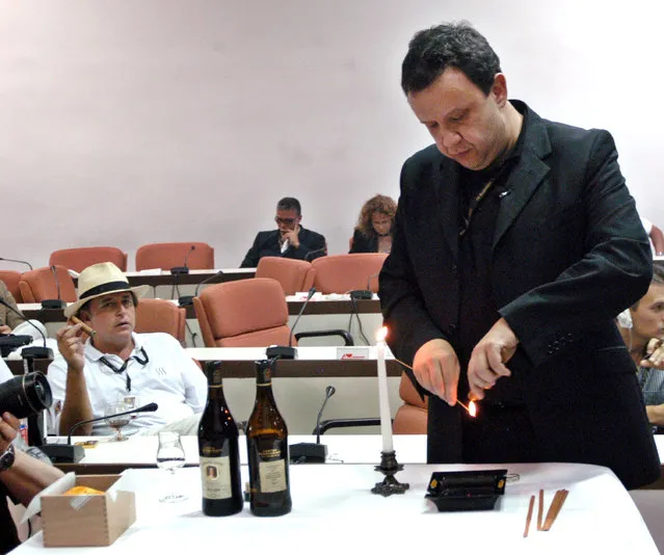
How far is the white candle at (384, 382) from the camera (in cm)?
149.1
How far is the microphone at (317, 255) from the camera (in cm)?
797.7
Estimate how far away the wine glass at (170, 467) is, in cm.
176.2
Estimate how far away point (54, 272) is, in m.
5.57
